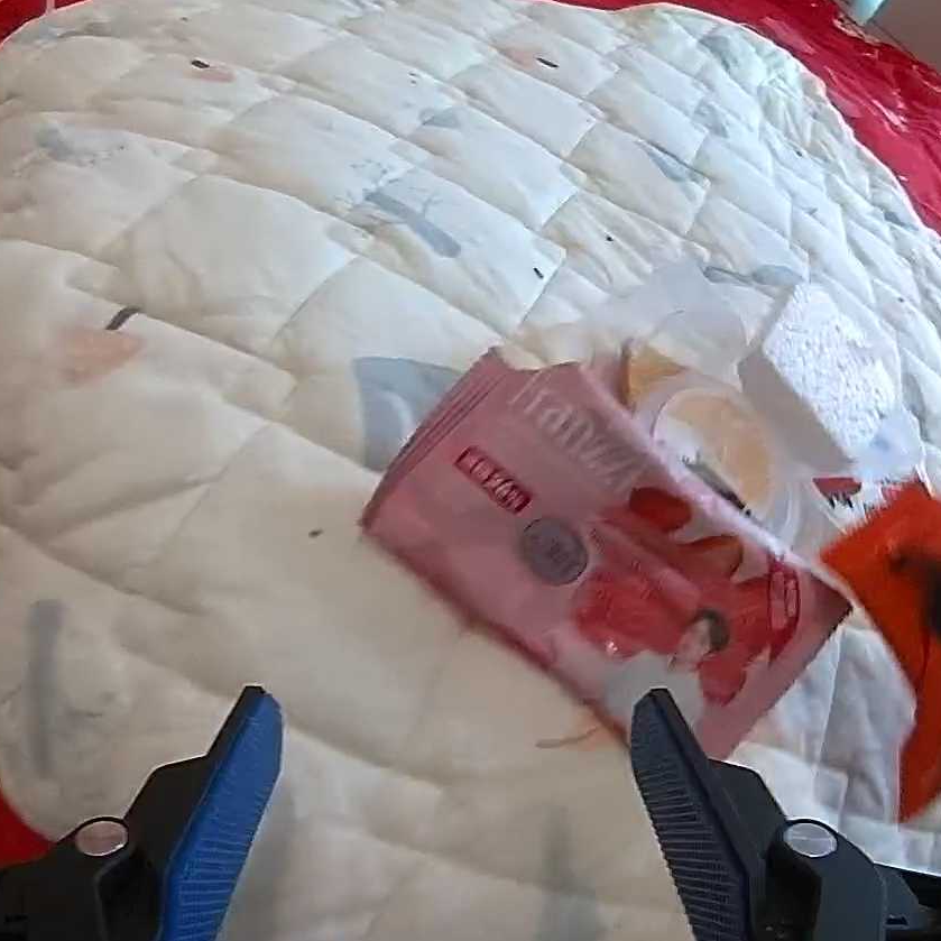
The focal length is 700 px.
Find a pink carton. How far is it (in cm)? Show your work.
Location: (597, 564)
Endpoints: (525, 655), (681, 462)
Size in the image = √((681 - 525)² + (655 - 462)²) = 248 px
Real size ≈ 6.6 cm
Depth = focal length · real size / size in the image = 700 · 6.6 / 248 = 18.6 cm
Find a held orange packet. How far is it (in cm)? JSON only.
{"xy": [934, 618], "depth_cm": 16.2}
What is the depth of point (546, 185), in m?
0.307
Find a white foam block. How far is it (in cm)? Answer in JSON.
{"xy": [822, 360], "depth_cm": 22.1}
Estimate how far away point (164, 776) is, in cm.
8.7
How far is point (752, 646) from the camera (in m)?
0.179
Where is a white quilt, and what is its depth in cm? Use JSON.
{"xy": [251, 273], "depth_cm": 21.0}
